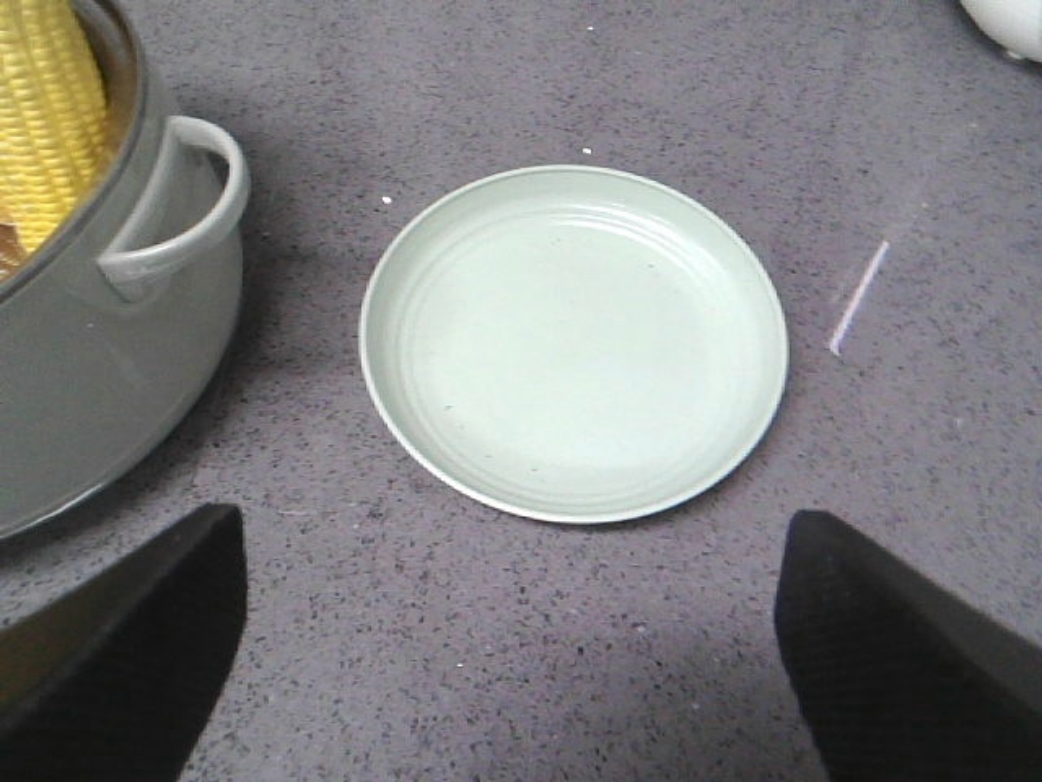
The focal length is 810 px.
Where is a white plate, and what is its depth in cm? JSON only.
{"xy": [573, 333], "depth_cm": 39.6}
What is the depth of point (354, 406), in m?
0.384
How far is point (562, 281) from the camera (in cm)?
41.2
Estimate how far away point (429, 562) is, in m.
0.345
